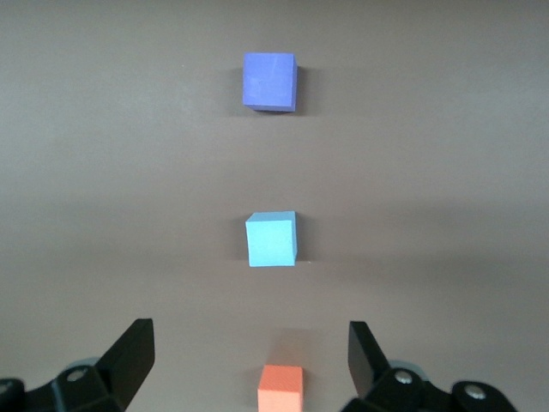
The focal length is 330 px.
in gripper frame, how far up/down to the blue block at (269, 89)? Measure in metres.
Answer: up 0.17 metres
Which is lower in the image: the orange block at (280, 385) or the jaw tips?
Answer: the orange block at (280, 385)
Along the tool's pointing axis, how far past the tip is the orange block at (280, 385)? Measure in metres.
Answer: roughly 0.29 metres
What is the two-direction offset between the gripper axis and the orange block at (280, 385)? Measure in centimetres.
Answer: right 2 centimetres, then down 24 centimetres
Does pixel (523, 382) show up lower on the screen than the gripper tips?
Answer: yes
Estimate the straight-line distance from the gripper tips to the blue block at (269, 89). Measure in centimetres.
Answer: roughly 31 centimetres
